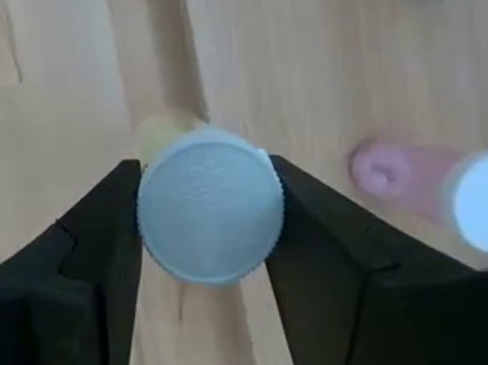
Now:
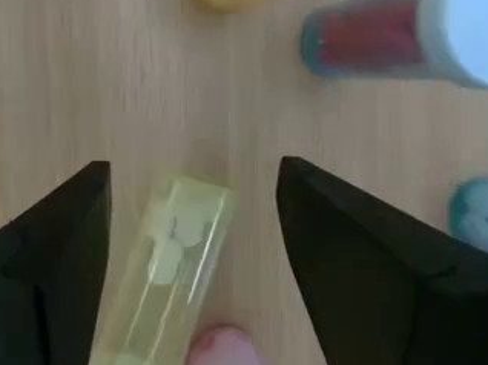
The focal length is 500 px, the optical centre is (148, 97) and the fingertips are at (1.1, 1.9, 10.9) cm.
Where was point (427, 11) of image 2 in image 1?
out of view
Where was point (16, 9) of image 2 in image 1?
out of view
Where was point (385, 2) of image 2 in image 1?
out of view
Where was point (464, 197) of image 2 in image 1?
out of view
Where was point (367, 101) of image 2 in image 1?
[465, 7]
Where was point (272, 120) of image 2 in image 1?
[391, 34]
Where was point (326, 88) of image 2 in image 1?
out of view
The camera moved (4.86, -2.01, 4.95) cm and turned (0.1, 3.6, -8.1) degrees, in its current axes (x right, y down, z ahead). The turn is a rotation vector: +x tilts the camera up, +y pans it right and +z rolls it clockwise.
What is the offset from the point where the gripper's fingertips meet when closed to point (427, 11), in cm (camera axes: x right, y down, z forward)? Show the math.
Same point in image 1: out of view, so can't triangulate
Depth by eye ≈ 9.0 cm
Right of the camera = (x - centre x) × depth / focal length = (427 - 148) × 9.0 / 500 = 5.0 cm
Down from the camera = (y - centre y) × depth / focal length = (11 - 97) × 9.0 / 500 = -1.5 cm
Offset = (right, down, depth) - fingertips = (5.0, -1.5, 9.0) - (1.1, 1.9, 10.9) = (3.9, -3.4, -1.9) cm
If I closed now, would that point be between the fingertips? no
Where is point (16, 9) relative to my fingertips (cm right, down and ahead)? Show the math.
Same point in image 1: out of view, so can't triangulate
Depth by eye ≈ 13.6 cm
Right of the camera = (x - centre x) × depth / focal length = (16 - 148) × 13.6 / 500 = -3.6 cm
Down from the camera = (y - centre y) × depth / focal length = (9 - 97) × 13.6 / 500 = -2.4 cm
Offset = (right, down, depth) - fingertips = (-3.6, -2.4, 13.6) - (1.1, 1.9, 10.9) = (-4.7, -4.3, 2.7) cm
If I closed now, would that point be between the fingertips? no
